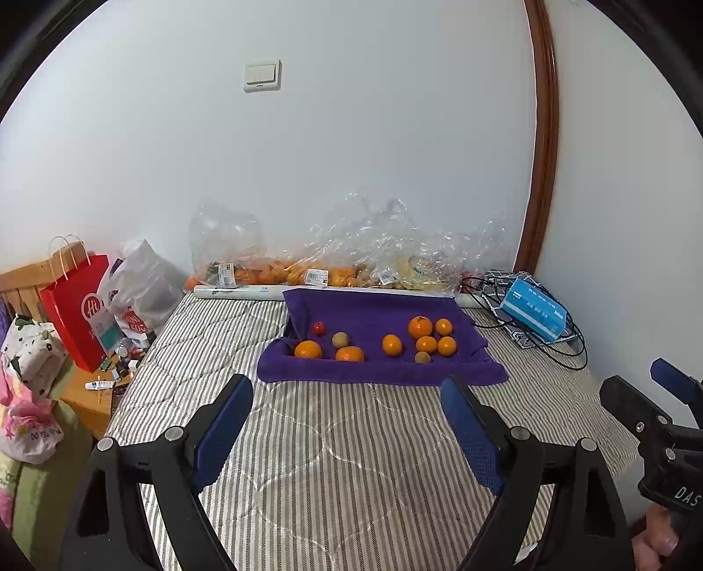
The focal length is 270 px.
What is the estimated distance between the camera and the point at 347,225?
1.970 ft

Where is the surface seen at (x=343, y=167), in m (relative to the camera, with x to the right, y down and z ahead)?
(-0.007, -0.326, 0.584)

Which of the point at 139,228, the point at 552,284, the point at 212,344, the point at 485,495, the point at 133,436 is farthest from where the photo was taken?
the point at 552,284

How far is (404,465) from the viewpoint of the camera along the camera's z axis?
10.73 inches

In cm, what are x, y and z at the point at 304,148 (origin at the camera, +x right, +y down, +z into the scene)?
(-10.0, -36.6, 55.2)

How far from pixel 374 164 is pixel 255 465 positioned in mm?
640

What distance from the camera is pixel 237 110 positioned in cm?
47.9

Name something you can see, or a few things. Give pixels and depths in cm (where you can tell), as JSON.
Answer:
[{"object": "purple towel", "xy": [382, 374], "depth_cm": 37.7}, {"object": "striped mattress", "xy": [334, 443], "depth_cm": 29.7}, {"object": "red paper bag", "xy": [74, 312]}, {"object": "small red fruit", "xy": [319, 328], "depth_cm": 46.6}, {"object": "blue box", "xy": [534, 309], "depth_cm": 47.6}]

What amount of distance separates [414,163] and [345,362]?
513mm

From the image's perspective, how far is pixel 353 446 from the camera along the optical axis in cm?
29.4

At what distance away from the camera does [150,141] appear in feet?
1.531

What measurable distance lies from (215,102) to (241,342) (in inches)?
22.42

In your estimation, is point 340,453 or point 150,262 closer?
point 340,453

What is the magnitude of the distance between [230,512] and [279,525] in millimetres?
54

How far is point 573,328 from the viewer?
20.01 inches

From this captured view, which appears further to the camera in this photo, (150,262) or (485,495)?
(150,262)

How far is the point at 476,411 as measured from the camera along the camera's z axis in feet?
0.273

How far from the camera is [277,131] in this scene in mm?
522
